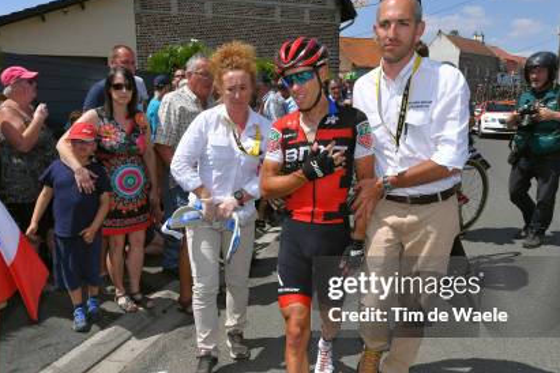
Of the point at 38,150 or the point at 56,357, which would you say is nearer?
the point at 56,357

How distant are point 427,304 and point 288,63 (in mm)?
1605

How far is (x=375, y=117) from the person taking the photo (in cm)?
297

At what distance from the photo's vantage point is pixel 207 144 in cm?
337

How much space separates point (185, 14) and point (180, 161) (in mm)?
19438

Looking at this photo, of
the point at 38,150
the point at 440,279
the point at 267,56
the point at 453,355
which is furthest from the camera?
the point at 267,56

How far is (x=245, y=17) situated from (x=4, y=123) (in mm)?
20042

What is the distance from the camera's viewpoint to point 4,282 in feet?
8.41

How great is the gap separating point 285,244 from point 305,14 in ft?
74.7

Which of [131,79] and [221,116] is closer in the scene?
[221,116]

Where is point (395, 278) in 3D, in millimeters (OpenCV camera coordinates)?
(669, 537, 3016)

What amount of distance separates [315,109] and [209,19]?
20467 mm

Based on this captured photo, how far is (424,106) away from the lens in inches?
111

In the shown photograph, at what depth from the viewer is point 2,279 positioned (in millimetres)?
2549

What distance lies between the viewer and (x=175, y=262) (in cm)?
516

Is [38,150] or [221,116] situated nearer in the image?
[221,116]

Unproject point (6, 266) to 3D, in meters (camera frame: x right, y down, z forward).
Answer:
(-1.45, 0.42, 2.57)

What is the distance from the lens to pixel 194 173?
10.8 feet

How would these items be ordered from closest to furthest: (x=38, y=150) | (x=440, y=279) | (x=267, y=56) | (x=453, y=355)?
(x=440, y=279) < (x=453, y=355) < (x=38, y=150) < (x=267, y=56)

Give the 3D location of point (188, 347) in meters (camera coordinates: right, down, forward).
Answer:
(-0.69, 1.22, 3.78)

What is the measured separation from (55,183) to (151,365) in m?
1.64

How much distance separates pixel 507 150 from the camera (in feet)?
58.2

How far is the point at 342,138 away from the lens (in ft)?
9.01
